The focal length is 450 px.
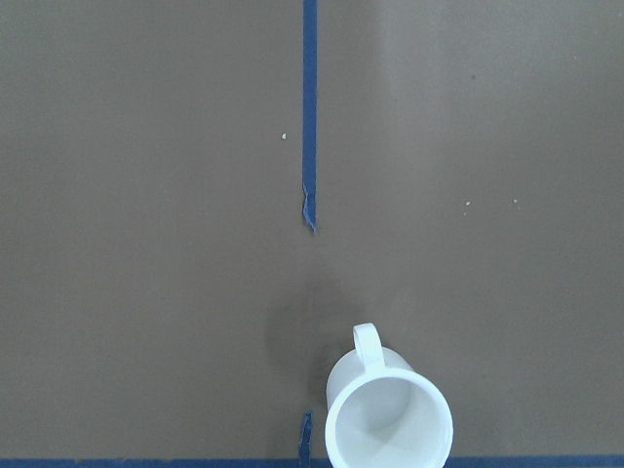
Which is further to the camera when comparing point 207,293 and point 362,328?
point 207,293

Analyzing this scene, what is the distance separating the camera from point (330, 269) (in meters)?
0.334

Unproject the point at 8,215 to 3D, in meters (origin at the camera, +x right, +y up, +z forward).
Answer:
(-0.217, 0.014, 0.323)

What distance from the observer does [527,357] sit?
0.341 meters

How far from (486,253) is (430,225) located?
47mm

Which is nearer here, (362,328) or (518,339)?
(362,328)

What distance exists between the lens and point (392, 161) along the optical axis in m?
0.332

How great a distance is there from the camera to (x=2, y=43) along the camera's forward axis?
31.8cm

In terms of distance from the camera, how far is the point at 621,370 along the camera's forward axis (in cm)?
34.4

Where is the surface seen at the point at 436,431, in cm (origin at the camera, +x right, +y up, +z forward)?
(7.8, -12.3, 28.3)

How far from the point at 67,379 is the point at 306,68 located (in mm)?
285

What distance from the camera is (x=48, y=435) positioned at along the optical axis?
12.97 inches

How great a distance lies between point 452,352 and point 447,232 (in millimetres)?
90

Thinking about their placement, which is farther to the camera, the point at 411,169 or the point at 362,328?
the point at 411,169

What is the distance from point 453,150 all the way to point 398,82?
6.4 cm

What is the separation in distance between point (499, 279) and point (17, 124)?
1.206ft

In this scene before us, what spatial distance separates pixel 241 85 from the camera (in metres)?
0.326

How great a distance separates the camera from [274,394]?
13.20 inches

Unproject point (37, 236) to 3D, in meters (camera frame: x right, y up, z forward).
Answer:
(-0.197, 0.000, 0.324)

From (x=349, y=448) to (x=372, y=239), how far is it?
0.144 meters

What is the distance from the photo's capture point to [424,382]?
27.0cm
